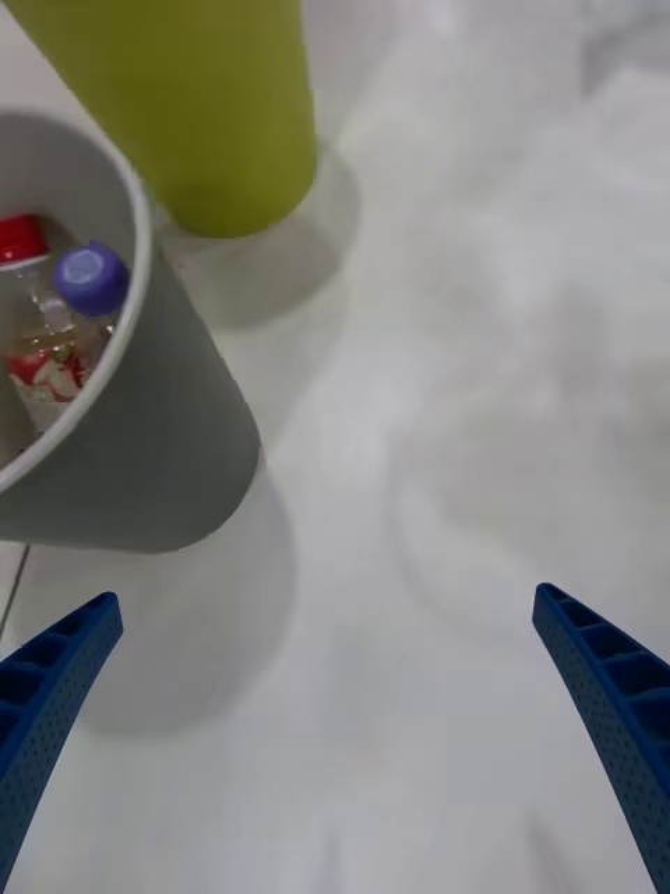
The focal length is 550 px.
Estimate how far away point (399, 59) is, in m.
0.528
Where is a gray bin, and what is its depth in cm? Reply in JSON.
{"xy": [155, 449], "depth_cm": 26.0}
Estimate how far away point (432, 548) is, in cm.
38.0
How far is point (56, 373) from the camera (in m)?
0.314
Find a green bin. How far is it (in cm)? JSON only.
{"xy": [196, 98], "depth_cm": 35.6}
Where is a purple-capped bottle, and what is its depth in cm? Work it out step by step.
Position in the image: (94, 277)
Opposite edges: (67, 302), (119, 258)
Size in pixels = sqrt((119 - 67)^2 + (302 - 258)^2) = 68 px
Physical size: about 3.1 cm
Distance = focal length * physical size / size in pixels = 550 * 3.1 / 68 = 25.1 cm
